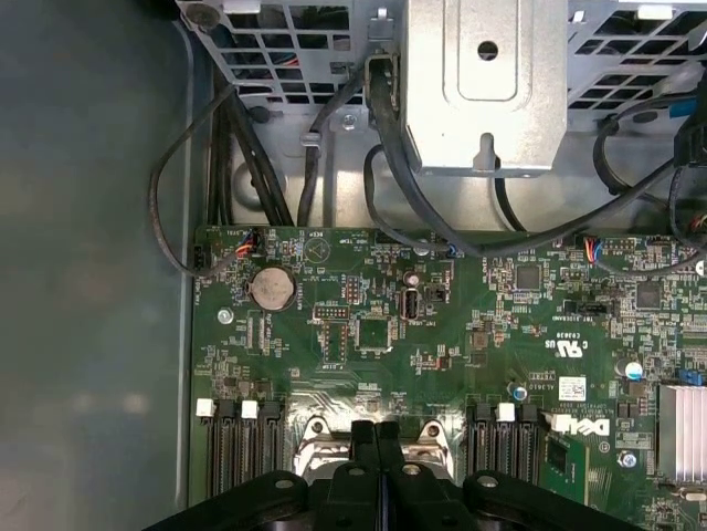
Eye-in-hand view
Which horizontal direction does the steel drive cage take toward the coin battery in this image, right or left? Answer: Left.
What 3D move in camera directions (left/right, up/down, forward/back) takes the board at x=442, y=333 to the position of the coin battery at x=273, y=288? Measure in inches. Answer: Left by 3.2 inches, up by 0.9 inches, back by 0.2 inches.
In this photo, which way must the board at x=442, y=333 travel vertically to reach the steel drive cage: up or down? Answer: Up.
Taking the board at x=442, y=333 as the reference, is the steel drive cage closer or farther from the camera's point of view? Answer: Closer.
